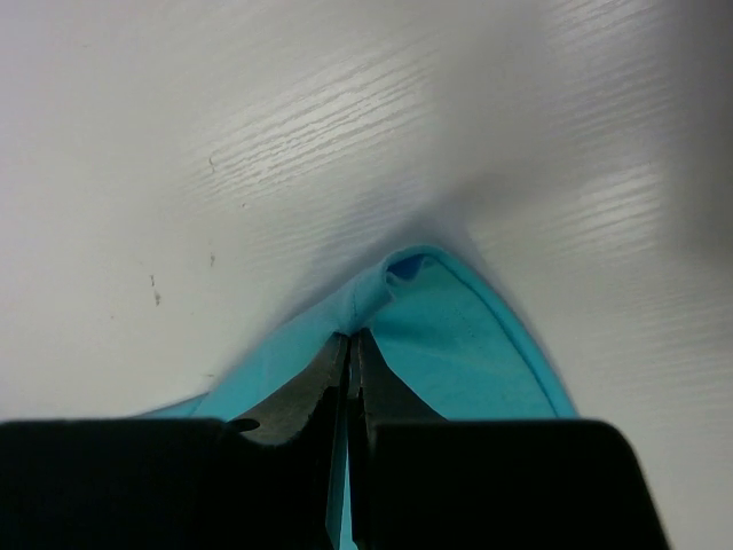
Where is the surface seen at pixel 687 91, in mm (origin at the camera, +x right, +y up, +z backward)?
(98, 58, -138)

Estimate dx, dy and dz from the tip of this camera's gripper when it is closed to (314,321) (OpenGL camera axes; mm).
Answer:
(-19, 0, -53)

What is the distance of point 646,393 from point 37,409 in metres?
0.365

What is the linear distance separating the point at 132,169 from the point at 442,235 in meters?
0.135

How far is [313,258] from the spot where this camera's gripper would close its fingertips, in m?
0.058

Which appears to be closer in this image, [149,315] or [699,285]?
[699,285]

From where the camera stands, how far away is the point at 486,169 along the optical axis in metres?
0.163

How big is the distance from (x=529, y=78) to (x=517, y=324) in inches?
3.70

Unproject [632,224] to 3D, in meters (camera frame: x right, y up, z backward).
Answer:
(0.094, 0.019, -0.161)

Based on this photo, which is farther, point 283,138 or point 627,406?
point 627,406

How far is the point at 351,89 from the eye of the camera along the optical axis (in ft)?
0.522

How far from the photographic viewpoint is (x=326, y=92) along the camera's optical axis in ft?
0.529

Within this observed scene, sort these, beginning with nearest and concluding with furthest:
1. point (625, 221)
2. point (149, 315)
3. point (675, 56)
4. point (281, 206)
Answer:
point (675, 56), point (625, 221), point (281, 206), point (149, 315)

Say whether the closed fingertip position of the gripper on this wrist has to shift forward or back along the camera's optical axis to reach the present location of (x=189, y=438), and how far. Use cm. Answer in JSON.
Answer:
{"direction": "back", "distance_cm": 11.7}

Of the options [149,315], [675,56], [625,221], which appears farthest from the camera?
[149,315]

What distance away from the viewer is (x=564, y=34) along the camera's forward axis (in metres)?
0.138

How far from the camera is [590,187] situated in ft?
0.518

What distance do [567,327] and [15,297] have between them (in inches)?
11.36

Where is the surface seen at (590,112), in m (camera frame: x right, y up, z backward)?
(0.072, 0.054, -0.147)

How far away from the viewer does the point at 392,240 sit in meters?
0.184

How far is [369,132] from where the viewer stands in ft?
0.541

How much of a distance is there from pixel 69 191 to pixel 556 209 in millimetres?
212

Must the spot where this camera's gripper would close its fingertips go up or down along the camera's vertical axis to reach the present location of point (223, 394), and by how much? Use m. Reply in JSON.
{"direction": "down", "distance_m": 0.044}

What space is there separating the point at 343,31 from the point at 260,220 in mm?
81

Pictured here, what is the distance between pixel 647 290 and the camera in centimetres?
17.2

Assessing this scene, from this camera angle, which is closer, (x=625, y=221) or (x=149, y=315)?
(x=625, y=221)

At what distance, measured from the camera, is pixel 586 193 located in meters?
0.159
